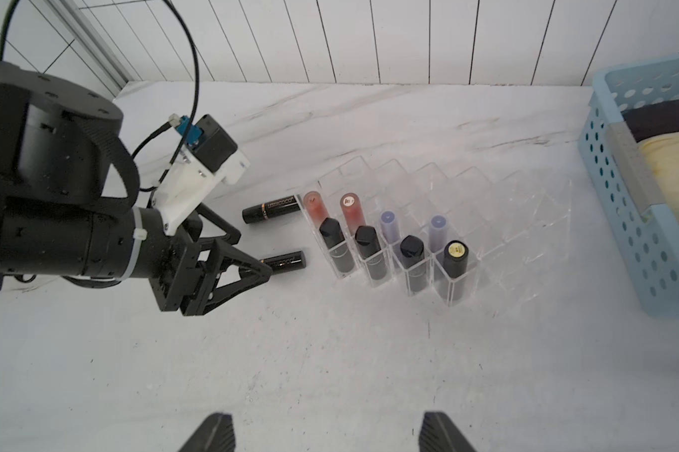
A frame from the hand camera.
Q1. What's the overall length of the organizer seen at (507, 218)?
A1. 26.0 centimeters

